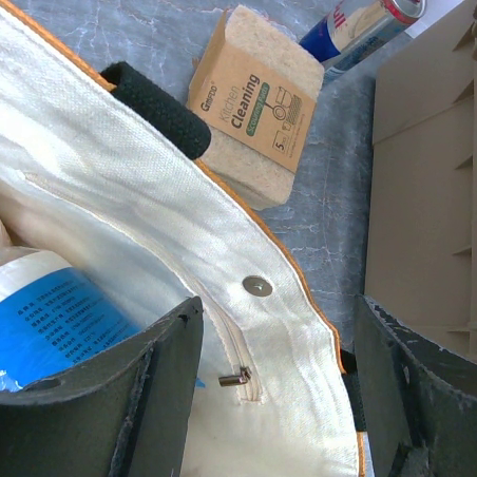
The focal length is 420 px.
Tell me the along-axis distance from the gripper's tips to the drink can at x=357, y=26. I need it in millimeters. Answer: 302
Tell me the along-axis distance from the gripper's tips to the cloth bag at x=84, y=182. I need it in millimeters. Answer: 32
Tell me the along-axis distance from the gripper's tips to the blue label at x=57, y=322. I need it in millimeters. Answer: 14
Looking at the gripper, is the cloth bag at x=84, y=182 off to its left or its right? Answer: left
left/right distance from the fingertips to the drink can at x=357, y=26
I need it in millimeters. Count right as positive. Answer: +68
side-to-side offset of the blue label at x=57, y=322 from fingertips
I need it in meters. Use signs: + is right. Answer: -0.098
